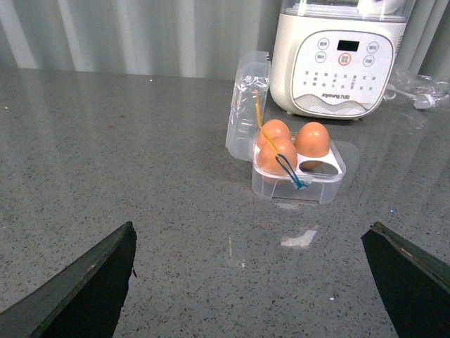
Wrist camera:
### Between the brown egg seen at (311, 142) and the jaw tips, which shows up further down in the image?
The jaw tips.

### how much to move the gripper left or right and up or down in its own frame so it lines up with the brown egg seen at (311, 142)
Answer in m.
right by 0.093; down by 0.063

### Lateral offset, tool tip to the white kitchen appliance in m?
right by 0.164

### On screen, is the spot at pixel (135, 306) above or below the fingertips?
Below.

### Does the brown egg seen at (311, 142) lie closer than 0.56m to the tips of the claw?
Yes.

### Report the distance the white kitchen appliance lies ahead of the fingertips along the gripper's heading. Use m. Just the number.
0.392

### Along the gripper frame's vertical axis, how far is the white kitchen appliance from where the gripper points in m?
up by 0.022

